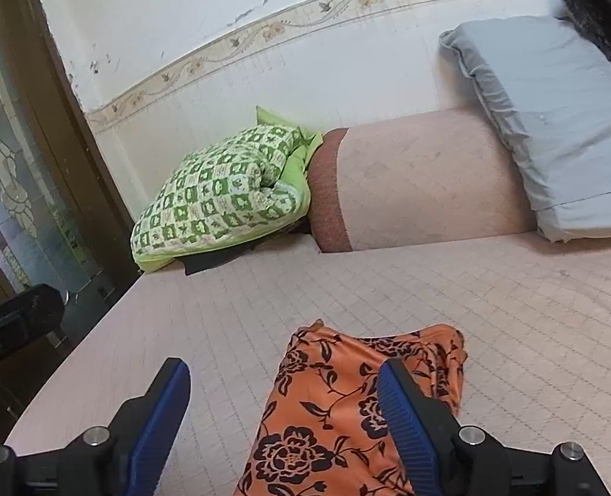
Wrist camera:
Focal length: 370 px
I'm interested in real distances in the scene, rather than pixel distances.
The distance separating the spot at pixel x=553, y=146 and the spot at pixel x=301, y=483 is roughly 0.636 m.
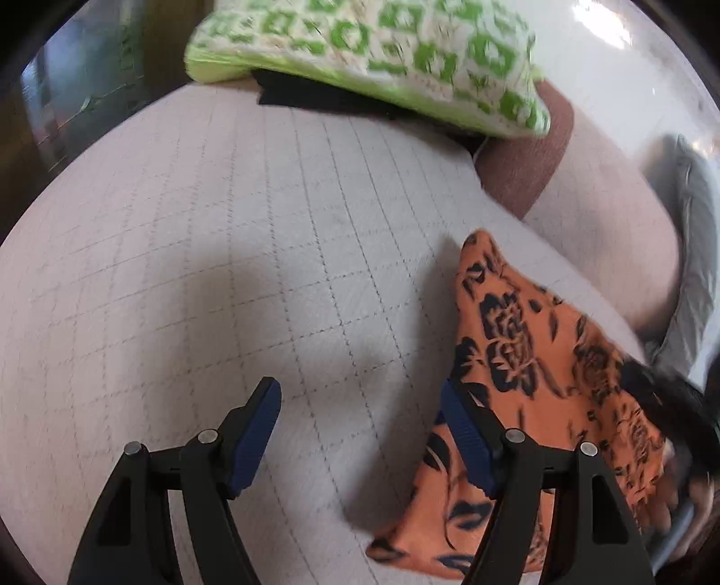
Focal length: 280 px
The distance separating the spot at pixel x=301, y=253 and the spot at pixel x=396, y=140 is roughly 0.228 m.
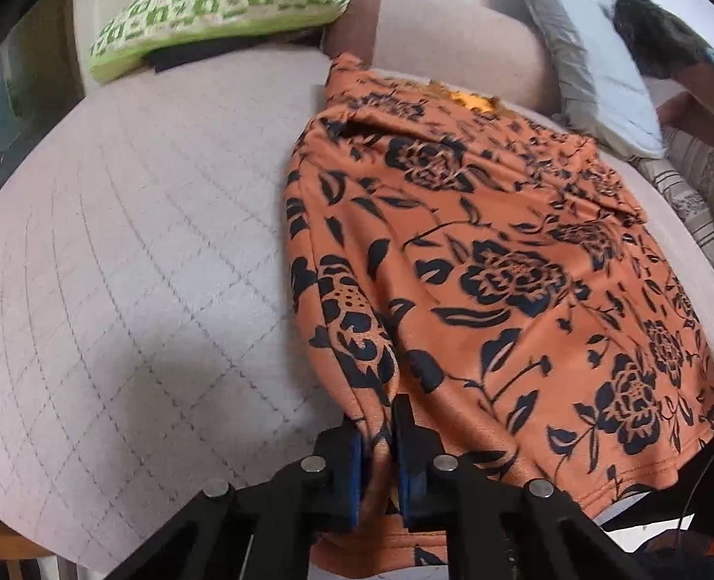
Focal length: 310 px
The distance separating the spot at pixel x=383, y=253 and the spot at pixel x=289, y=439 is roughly 0.097 m.
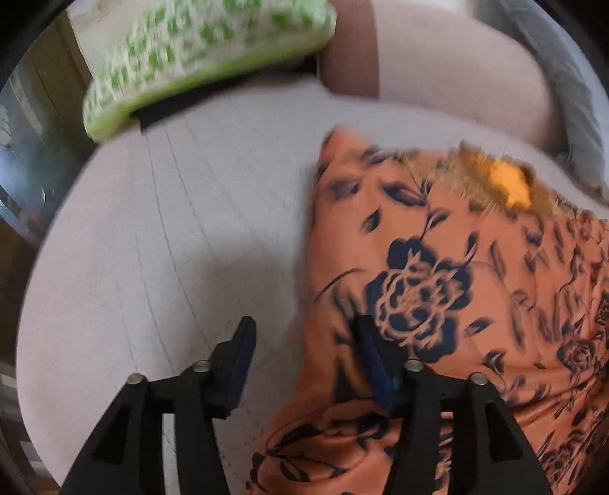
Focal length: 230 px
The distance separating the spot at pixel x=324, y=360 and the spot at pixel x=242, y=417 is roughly 0.070 m.
